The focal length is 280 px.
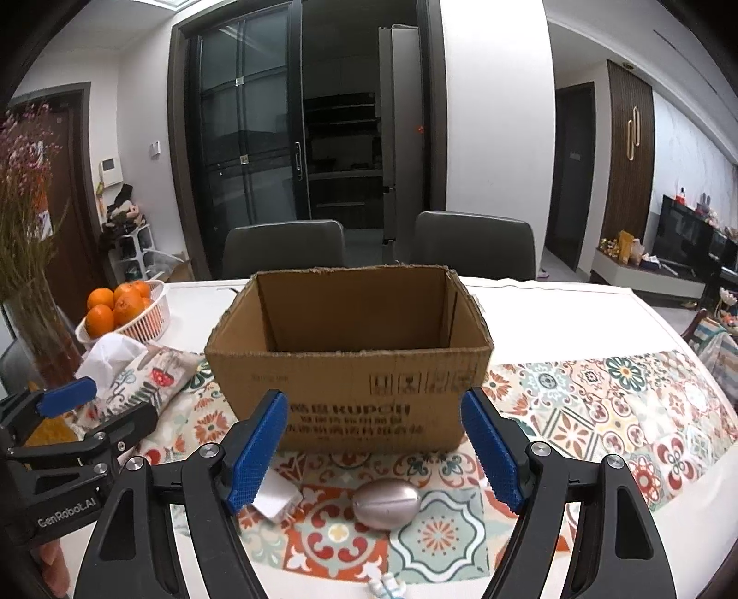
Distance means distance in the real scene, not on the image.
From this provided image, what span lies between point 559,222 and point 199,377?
3572 mm

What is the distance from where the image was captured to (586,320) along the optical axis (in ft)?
1.530

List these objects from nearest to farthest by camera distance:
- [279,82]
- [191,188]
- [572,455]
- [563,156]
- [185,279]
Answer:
[572,455] → [279,82] → [191,188] → [185,279] → [563,156]

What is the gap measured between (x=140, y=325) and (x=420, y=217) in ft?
2.453

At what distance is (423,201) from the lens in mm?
1487

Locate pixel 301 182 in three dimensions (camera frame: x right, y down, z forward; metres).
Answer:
(-0.377, -0.715, 1.351)

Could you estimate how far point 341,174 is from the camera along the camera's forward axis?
2.897m

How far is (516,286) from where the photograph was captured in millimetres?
594

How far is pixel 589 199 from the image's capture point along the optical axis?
78.99 inches

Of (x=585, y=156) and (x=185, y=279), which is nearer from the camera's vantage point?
(x=185, y=279)

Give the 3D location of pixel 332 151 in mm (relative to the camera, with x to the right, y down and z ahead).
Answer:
(-473, -1917, 2870)

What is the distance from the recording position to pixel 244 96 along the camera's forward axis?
108.7 centimetres

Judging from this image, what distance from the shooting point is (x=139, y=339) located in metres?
0.408

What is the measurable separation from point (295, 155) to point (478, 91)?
3.212ft

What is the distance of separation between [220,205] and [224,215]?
0.070 m

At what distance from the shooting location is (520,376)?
0.361 meters

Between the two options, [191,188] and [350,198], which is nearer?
[191,188]

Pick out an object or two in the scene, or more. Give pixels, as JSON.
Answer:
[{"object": "small white toy", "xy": [385, 588]}]
